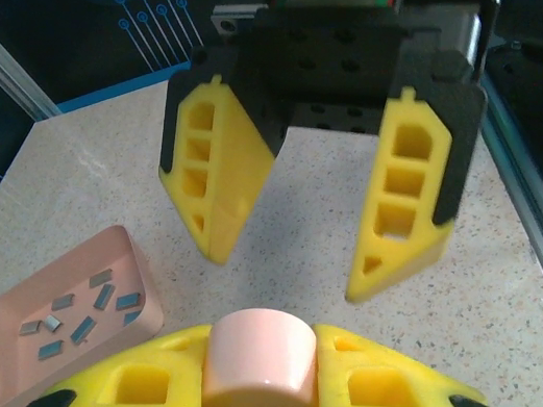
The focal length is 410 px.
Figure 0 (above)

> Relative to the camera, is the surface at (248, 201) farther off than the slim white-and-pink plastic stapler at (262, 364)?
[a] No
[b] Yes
b
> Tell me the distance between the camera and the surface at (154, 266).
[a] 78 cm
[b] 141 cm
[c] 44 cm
c
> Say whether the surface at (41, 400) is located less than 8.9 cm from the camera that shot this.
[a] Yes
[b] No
a
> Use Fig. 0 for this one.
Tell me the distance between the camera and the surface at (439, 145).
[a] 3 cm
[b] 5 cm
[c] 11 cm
c
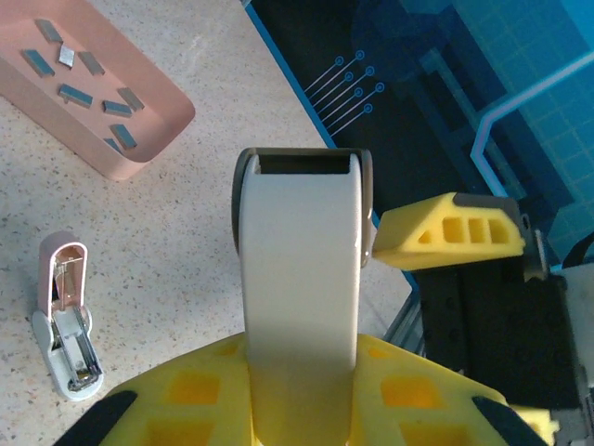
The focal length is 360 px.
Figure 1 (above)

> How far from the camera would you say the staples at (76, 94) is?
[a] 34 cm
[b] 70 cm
a
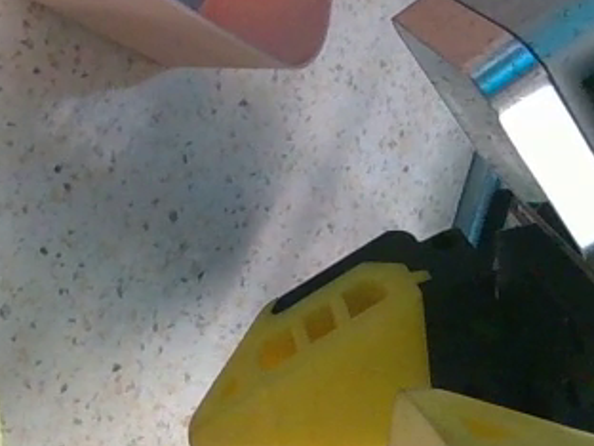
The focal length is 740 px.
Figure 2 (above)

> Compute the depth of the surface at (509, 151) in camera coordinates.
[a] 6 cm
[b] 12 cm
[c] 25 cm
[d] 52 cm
b
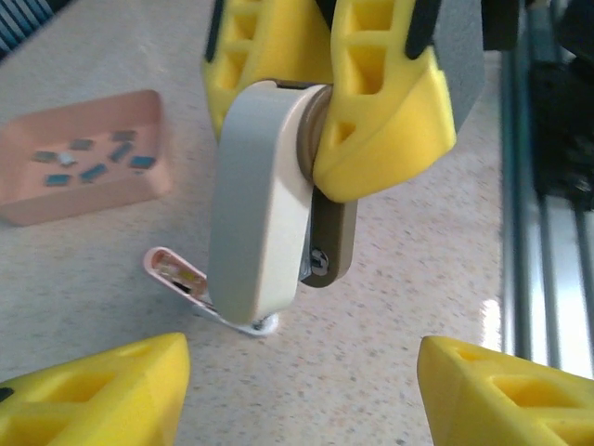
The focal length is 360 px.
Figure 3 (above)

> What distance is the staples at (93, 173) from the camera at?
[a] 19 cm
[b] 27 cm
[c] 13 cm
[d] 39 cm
d
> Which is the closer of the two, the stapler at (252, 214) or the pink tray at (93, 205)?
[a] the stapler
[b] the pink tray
a
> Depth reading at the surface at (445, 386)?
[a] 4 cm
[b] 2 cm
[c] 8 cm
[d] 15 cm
c
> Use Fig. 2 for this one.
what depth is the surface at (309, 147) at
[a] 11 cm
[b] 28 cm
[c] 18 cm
b
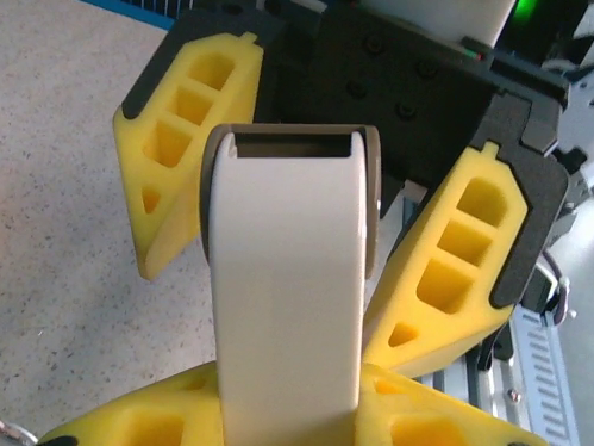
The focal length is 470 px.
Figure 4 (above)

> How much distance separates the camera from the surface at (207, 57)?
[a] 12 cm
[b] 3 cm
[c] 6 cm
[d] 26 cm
a
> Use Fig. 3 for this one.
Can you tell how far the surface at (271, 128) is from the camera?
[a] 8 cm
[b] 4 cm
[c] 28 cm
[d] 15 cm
a
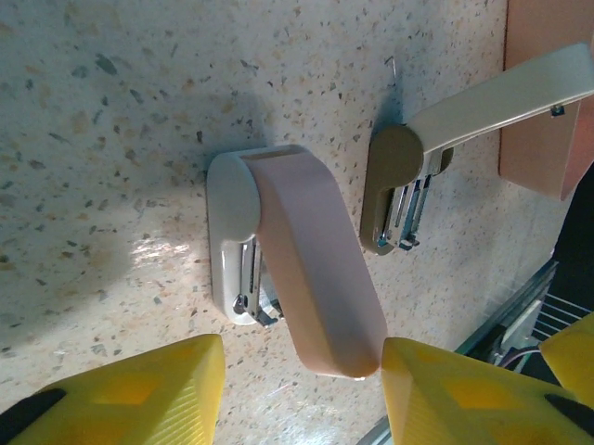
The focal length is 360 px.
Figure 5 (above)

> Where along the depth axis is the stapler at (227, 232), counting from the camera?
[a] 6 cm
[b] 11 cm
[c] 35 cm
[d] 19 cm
b
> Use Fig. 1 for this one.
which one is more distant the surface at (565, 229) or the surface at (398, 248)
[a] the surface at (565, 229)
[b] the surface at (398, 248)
a
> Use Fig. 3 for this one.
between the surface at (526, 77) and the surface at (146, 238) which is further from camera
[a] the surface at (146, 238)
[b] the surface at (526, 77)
b
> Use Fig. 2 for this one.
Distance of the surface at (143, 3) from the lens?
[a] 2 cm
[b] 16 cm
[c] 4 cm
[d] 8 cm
b
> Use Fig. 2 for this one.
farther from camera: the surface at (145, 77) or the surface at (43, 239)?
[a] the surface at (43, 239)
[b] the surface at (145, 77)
b
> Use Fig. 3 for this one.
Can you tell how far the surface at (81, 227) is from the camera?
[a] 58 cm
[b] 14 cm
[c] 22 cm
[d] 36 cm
d
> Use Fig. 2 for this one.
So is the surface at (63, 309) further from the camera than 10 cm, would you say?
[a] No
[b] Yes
b
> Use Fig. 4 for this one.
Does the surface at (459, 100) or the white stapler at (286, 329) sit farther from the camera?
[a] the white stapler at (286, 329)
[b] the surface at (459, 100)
b
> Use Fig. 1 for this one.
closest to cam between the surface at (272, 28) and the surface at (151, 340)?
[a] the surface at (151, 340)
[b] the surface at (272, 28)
a
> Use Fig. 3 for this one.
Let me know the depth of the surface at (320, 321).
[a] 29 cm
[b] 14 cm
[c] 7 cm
a
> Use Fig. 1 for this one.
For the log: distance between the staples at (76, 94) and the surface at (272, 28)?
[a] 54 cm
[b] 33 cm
a
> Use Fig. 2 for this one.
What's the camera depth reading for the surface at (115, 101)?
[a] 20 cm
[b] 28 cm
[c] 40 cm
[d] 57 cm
a
